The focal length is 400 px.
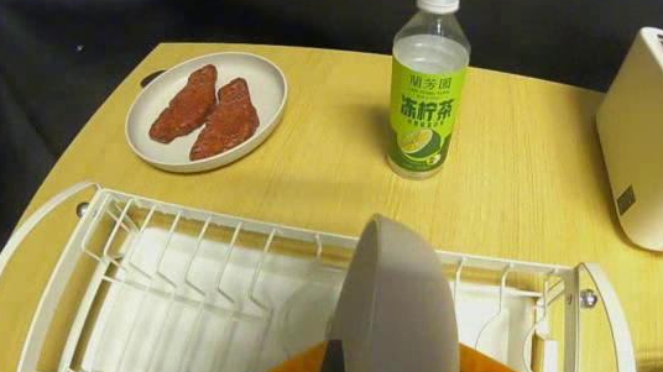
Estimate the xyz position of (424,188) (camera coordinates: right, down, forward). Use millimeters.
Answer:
(90, 3, 384)

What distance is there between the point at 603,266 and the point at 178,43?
0.68 m

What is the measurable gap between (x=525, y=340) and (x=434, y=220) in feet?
0.49

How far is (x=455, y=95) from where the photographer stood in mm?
300

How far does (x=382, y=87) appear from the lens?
0.48 meters

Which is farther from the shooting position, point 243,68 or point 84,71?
point 84,71

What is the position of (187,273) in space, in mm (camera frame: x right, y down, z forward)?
(-124, 83, 321)

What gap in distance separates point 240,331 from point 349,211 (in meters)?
0.16

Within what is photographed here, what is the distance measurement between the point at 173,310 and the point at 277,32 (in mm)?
471

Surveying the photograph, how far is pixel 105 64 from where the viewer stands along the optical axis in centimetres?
67.7

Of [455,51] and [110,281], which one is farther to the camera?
[110,281]

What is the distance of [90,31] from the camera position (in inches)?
23.75

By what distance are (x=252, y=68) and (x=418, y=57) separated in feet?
0.90

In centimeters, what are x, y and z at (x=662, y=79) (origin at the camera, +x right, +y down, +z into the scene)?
(28.6, -11.2, 25.7)

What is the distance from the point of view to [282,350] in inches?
11.23

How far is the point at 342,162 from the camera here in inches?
16.15

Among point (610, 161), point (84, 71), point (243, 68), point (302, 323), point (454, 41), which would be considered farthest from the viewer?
point (84, 71)

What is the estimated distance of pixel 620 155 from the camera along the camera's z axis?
0.34m

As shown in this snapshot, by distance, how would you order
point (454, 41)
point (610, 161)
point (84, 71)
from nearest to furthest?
point (454, 41), point (610, 161), point (84, 71)

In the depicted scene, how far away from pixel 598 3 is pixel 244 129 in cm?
49.9

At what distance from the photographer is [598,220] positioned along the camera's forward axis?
342 mm

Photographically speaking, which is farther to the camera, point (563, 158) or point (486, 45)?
point (486, 45)

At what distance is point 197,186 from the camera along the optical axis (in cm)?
40.4
